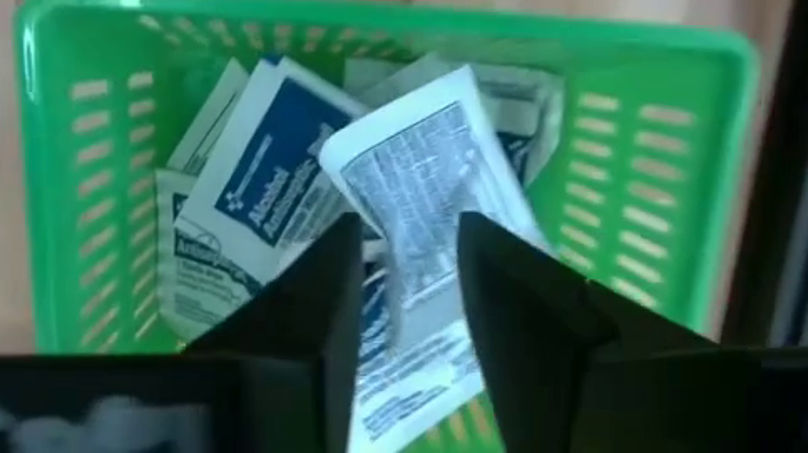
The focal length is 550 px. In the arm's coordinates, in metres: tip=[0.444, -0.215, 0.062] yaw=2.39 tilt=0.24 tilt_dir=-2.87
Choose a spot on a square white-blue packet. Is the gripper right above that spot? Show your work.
Square white-blue packet: pixel (427, 209)
Spot straight below the gripper: (414, 232)
Offset right in the image ≈ 0.003 m
Offset up in the image ≈ 0.004 m
Image right, in the arm's axes = (cos(yaw), sin(yaw)) = (cos(2.39), sin(2.39)) = (-0.731, 0.683)
Image up, in the arm's axes = (-sin(yaw), cos(yaw)) = (-0.683, -0.731)
Move = offset right × image right + offset up × image up = 0.003 × (-0.731, 0.683) + 0.004 × (-0.683, -0.731) = (-0.005, -0.001) m
Target = tip + move = (0.444, -0.215) + (-0.005, -0.001) = (0.439, -0.216) m
Distance to move = √((-0.005)² + (-0.001)²) = 0.005 m
Lined up (within 0.02 m)? 0.005 < 0.02, so yes
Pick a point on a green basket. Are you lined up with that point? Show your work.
Green basket: pixel (64, 169)
Spot straight below the gripper: (414, 232)
Offset right in the image ≈ -0.071 m
Offset up in the image ≈ 0.014 m
Image right, in the arm's axes = (cos(yaw), sin(yaw)) = (cos(2.39), sin(2.39)) = (-0.731, 0.683)
Image up, in the arm's axes = (-sin(yaw), cos(yaw)) = (-0.683, -0.731)
Move = offset right × image right + offset up × image up = -0.071 × (-0.731, 0.683) + 0.014 × (-0.683, -0.731) = (0.042, -0.059) m
Target = tip + move = (0.444, -0.215) + (0.042, -0.059) = (0.486, -0.274) m
Distance to move = √(0.042² + (-0.059)²) = 0.072 m
Lined up (within 0.02 m)? 0.072 ≥ 0.02, so no
